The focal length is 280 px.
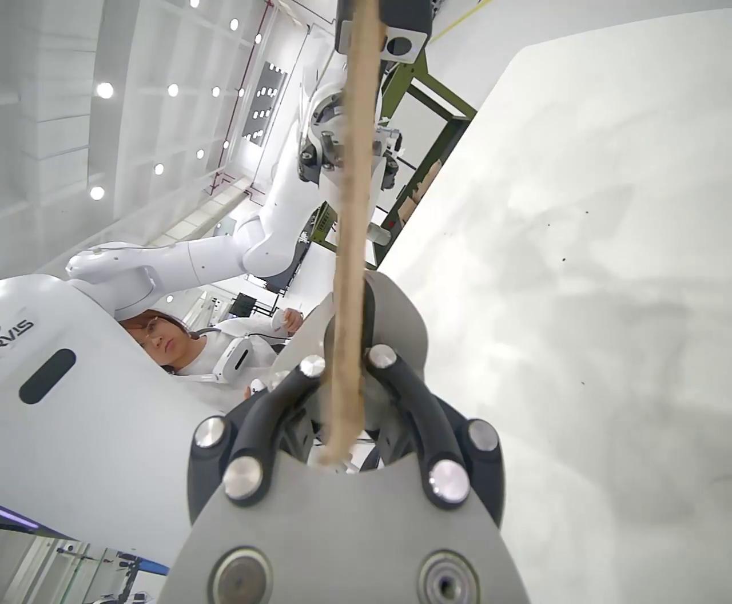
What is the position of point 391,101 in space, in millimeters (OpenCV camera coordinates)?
(105, -559, 792)

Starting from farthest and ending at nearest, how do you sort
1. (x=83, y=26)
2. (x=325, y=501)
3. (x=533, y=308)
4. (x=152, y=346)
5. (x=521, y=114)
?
(x=83, y=26), (x=152, y=346), (x=521, y=114), (x=533, y=308), (x=325, y=501)

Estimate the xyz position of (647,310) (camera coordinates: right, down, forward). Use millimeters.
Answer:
(221, 17, 187)

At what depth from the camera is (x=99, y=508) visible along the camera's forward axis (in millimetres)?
269

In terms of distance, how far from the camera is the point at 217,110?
531.5 cm

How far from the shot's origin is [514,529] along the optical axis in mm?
211

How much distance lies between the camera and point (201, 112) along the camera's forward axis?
4.98 metres

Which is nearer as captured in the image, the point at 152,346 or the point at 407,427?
the point at 407,427

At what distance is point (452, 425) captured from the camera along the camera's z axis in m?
0.07

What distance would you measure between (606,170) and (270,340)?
0.99m

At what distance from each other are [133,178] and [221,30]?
305.2cm

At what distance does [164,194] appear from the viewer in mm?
5013

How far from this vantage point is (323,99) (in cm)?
25.3

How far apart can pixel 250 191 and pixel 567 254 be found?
6.90m

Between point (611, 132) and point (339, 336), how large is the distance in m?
0.37

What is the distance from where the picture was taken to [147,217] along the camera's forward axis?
4.82 m

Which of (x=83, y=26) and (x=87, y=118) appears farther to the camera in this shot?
(x=87, y=118)

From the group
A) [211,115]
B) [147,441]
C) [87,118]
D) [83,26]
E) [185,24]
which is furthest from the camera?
[211,115]

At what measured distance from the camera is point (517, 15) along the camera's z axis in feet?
5.70

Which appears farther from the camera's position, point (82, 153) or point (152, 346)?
point (82, 153)

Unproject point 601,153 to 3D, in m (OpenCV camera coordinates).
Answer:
(0.259, -0.142, 0.264)

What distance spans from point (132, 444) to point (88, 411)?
63 mm

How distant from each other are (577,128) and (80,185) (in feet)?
17.46
